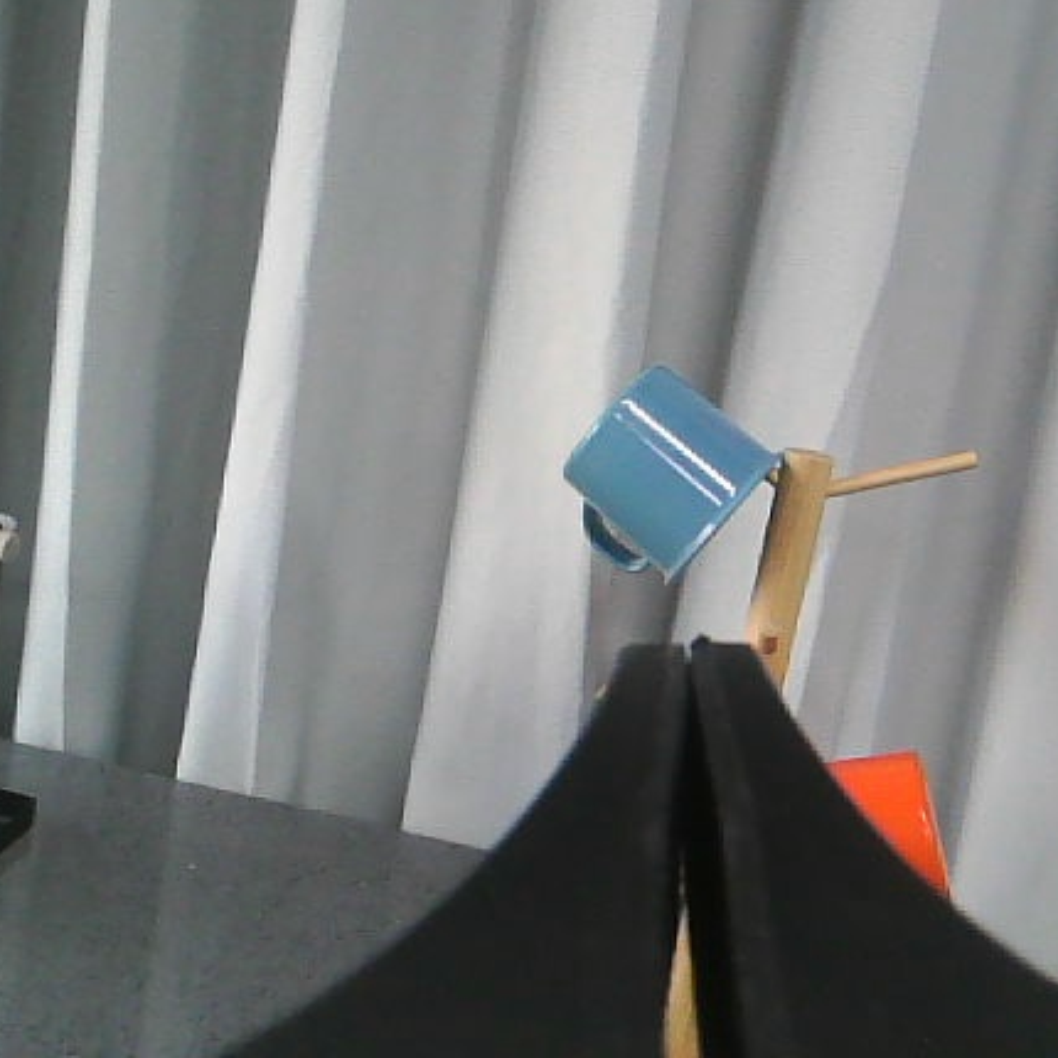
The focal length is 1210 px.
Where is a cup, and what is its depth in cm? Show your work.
Location: (660, 468)
Edges: (599, 420), (717, 528)
Size in the image = √((717 - 599)² + (528 - 420)²) = 160 px
Physical size ≈ 6.7 cm
Distance from the camera = focal length · physical size / size in the image = 1210 · 6.7 / 160 = 50.7 cm
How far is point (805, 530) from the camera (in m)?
0.494
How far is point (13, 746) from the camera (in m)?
0.707
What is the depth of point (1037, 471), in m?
0.643
